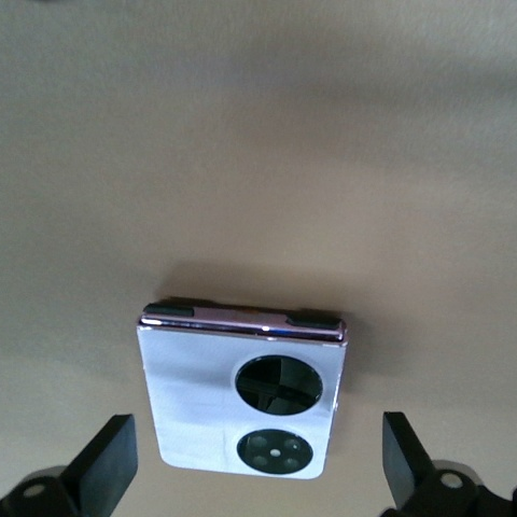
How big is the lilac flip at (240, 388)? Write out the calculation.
Real size ≈ 7.2 cm
Edge pixels: (147, 379), (337, 399)
Apparent size = √((337 − 147)² + (399 − 379)²) = 191 px
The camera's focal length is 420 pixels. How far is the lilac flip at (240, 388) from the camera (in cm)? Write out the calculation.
Distance from the camera = focal length × real size / apparent size = 420 × 7.2 / 191 = 15.8 cm
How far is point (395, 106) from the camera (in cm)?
11.2
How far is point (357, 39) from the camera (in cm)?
10.4
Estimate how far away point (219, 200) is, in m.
0.13
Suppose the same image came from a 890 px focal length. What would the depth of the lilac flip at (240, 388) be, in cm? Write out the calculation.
Distance from the camera = focal length × real size / apparent size = 890 × 7.2 / 191 = 33.5 cm
